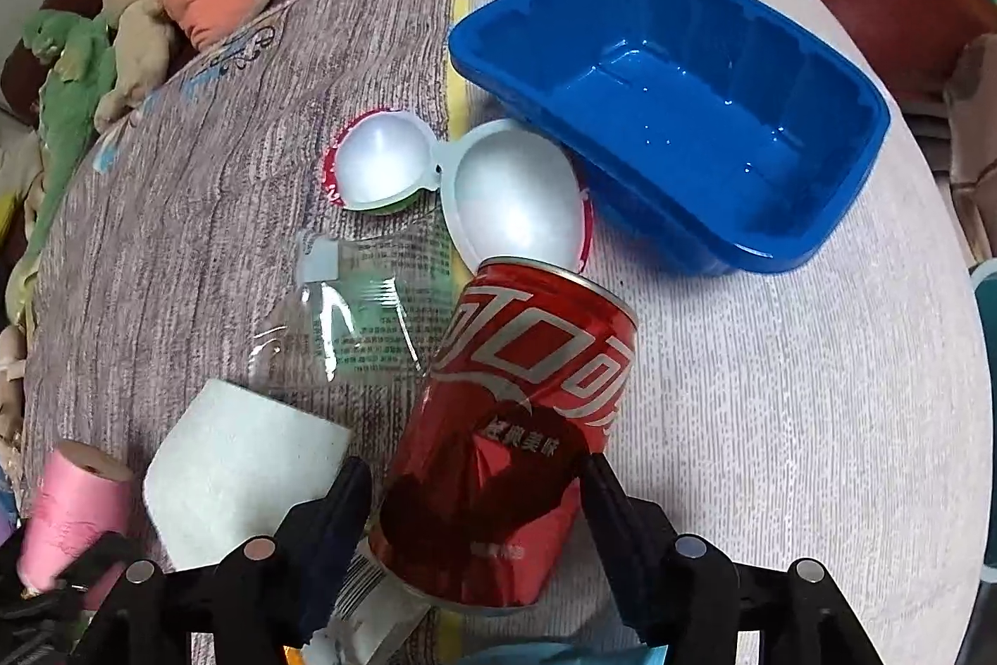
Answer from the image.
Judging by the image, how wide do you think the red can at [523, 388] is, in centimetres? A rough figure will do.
It measures about 4 cm.
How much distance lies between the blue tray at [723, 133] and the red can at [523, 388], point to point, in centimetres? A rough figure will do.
Estimated: 15 cm.
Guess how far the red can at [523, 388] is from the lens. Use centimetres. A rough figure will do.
10 cm from the camera.
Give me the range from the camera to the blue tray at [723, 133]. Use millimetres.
I'd estimate 150 mm.
